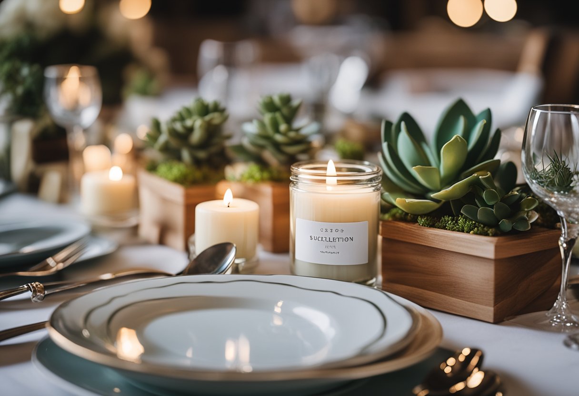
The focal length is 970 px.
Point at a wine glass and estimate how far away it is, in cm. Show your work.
Location: (73, 108)
Opposite edges: (70, 64), (76, 192)
Apparent span = √((76 − 70)² + (192 − 64)²) = 128 px
Actual span ≈ 16.0 cm
Distance = focal length × actual span / apparent span = 970 × 16.0 / 128 = 121.2 cm
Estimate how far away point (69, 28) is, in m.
1.490
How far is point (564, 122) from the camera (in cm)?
70.7
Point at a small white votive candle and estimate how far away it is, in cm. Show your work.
Location: (227, 224)
Opposite edges: (195, 218), (257, 230)
Apparent span = √((257 − 195)² + (230 − 218)²) = 63 px
Actual span ≈ 5.6 cm
Distance = focal length × actual span / apparent span = 970 × 5.6 / 63 = 86.2 cm
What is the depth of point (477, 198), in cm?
76.9
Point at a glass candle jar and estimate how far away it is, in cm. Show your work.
Location: (334, 220)
Opposite edges: (332, 162), (338, 279)
Apparent span = √((338 − 332)² + (279 − 162)²) = 117 px
Actual span ≈ 9.7 cm
Distance = focal length × actual span / apparent span = 970 × 9.7 / 117 = 80.4 cm
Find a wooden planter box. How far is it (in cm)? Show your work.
Location: (471, 270)
Opposite edges: (382, 261), (559, 278)
Apparent span = √((559 − 382)² + (278 − 261)²) = 178 px
Actual span ≈ 14.2 cm
Distance = focal length × actual span / apparent span = 970 × 14.2 / 178 = 77.4 cm
